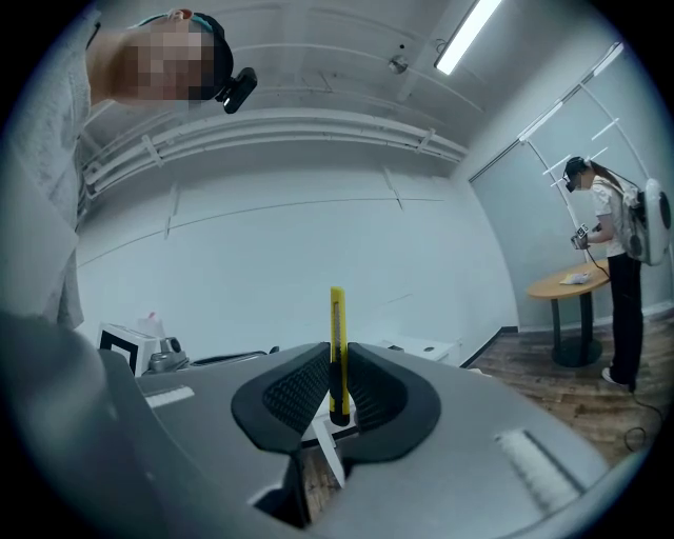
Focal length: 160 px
Prompt: How far does the camera sit from the spot at column 310, row 255?
Response: 1.28 m

Prompt: How far off is the spot at column 274, row 190 from whoever took this picture?
Response: 1.37 m

Prompt: please estimate depth for the spot at column 245, row 175
Response: 1.34 m

